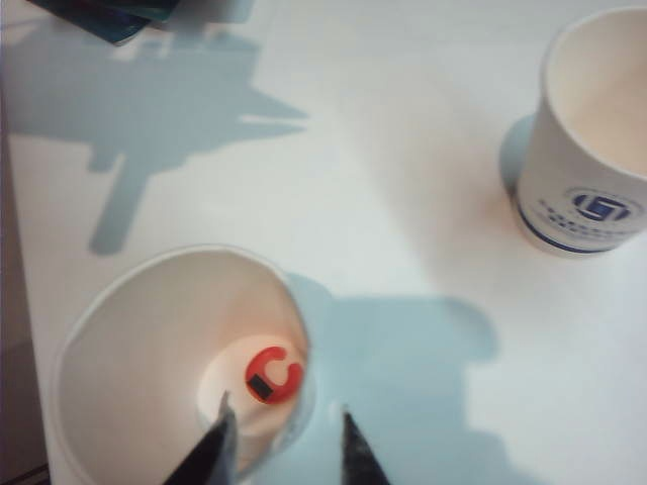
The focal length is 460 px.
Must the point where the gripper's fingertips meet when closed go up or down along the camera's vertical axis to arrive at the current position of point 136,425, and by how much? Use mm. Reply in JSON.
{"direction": "down", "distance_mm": 24}

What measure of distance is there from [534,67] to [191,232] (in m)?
0.211

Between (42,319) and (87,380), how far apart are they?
0.384 feet

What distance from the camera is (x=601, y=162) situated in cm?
13.9

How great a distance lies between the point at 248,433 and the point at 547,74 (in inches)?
7.00

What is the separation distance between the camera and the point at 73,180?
26.7 cm

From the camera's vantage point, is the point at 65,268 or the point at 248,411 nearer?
the point at 248,411

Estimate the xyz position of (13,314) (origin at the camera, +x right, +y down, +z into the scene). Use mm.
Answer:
(-162, 38, 237)

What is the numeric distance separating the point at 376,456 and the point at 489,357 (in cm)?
6.4

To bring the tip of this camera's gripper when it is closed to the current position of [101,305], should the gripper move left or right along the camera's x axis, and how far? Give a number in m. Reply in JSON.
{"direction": "left", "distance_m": 0.060}

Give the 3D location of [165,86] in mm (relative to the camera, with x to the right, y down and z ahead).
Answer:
(-103, -97, 289)

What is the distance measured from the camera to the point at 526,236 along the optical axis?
0.219 meters

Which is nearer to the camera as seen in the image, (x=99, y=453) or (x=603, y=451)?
(x=99, y=453)

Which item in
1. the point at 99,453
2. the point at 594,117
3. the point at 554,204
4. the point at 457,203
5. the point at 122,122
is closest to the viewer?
the point at 99,453

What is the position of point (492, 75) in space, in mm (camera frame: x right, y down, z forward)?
(93, -94, 262)

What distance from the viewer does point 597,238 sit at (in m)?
0.185

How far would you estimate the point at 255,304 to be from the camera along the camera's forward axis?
174 mm

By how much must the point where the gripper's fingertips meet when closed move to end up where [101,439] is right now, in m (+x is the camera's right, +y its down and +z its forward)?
(-0.058, 0.021, 0.039)

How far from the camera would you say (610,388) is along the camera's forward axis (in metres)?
0.190

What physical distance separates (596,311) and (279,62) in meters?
0.222

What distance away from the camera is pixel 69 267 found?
244 millimetres

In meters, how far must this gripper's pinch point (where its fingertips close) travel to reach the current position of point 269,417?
0.107

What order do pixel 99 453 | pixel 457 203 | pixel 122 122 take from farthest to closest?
pixel 122 122 > pixel 457 203 > pixel 99 453

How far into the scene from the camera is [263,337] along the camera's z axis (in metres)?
0.207

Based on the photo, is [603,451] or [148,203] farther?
[148,203]

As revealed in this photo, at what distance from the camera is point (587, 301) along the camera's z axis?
20.5 centimetres
